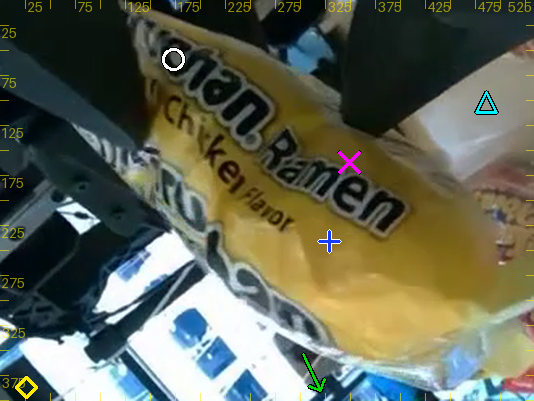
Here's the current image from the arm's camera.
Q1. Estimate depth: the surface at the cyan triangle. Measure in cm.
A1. 43.7

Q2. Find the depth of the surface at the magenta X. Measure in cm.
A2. 8.5

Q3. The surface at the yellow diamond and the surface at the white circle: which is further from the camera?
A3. surface at the yellow diamond

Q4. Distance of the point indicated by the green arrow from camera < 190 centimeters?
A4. no

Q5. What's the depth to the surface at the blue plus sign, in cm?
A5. 7.9

